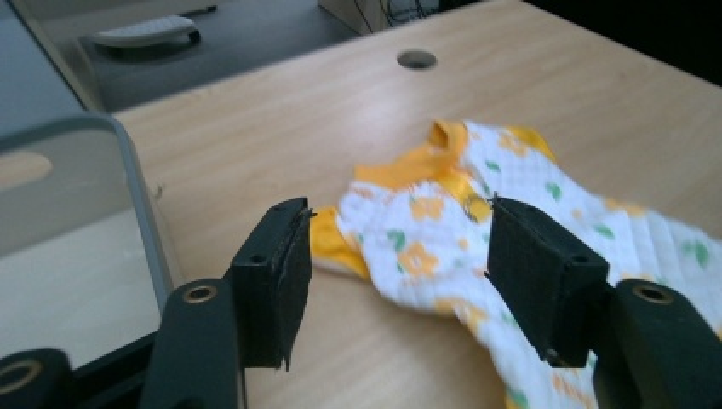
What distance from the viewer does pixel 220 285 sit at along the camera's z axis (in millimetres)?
67

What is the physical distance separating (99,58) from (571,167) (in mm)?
1847

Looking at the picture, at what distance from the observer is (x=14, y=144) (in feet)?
0.779

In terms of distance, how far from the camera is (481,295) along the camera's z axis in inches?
8.51

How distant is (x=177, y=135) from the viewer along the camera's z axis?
1.204 ft

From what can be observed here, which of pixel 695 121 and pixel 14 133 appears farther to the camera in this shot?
pixel 695 121

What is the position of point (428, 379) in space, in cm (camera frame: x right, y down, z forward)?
(4.0, 10.4, 22.0)

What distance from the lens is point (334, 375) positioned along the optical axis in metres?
0.222

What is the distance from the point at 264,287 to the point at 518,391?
0.554 ft

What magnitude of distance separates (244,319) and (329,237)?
20.2 centimetres

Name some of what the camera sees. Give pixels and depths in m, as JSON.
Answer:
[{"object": "dress", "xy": [469, 254], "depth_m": 0.254}]

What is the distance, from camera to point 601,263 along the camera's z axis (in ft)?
0.219

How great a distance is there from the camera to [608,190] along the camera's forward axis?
1.035 ft

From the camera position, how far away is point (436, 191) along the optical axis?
11.32 inches

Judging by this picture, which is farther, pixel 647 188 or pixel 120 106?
pixel 120 106

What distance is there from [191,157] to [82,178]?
94 mm

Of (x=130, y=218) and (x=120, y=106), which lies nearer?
(x=130, y=218)

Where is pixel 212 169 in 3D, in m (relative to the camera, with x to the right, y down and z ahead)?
(-0.136, -0.032, 0.336)
